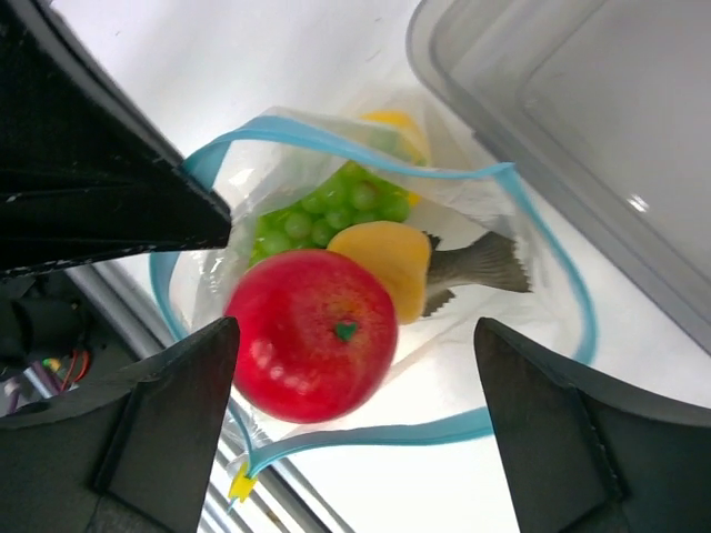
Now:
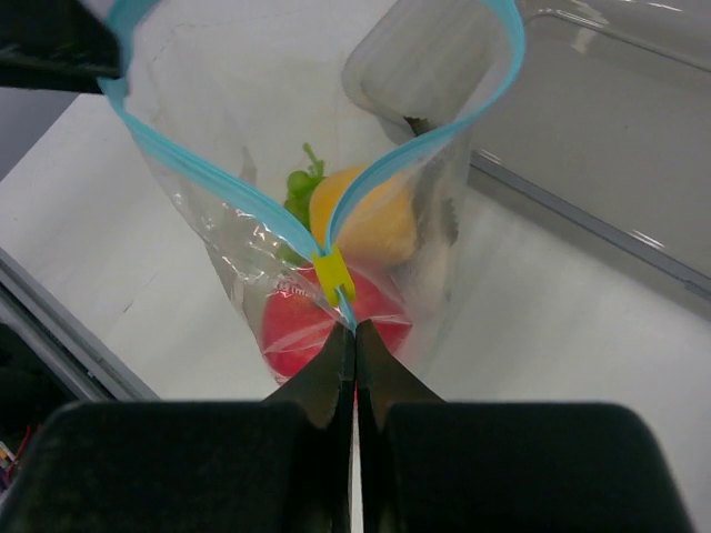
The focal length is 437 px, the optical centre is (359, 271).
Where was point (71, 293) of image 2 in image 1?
hidden
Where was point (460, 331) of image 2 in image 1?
hidden
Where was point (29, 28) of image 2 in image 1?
moved
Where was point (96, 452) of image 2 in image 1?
on the gripper
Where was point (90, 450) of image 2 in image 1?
on the gripper
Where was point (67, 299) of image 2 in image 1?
hidden
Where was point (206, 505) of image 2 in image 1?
on the gripper
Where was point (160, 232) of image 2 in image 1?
hidden
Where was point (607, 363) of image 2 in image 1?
hidden
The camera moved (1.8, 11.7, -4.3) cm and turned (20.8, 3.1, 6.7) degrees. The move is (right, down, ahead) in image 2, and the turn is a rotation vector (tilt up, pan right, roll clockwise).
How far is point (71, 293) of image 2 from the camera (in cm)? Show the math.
Match in image 1: hidden, so can't triangulate
Depth ≈ 46.1 cm
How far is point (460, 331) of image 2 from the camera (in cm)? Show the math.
Match in image 1: hidden, so can't triangulate
Depth ≈ 36.3 cm
